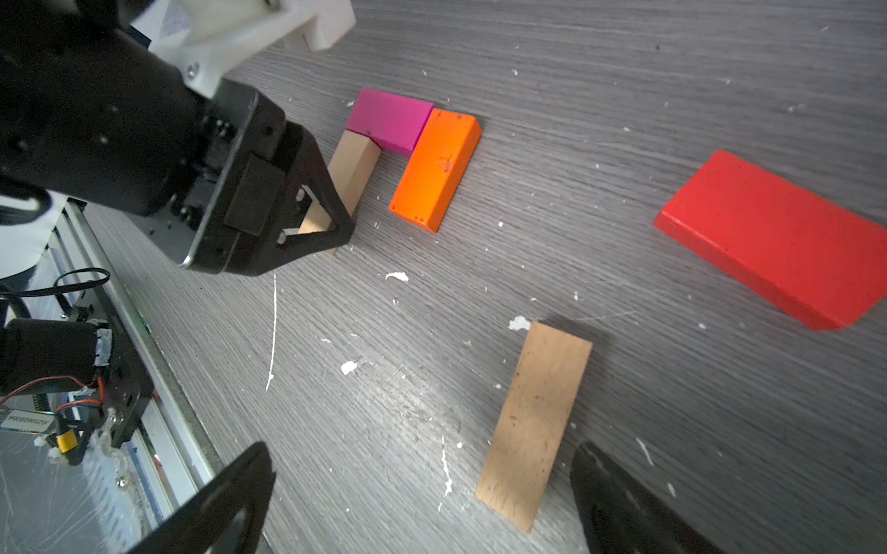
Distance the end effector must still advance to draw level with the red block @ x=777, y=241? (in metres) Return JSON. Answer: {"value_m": 0.04}
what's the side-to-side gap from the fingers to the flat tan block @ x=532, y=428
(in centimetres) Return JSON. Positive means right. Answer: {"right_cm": 4}
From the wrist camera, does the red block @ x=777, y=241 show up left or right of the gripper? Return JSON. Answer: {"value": "right"}
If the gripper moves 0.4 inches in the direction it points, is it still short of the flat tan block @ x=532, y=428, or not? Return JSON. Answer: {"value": true}
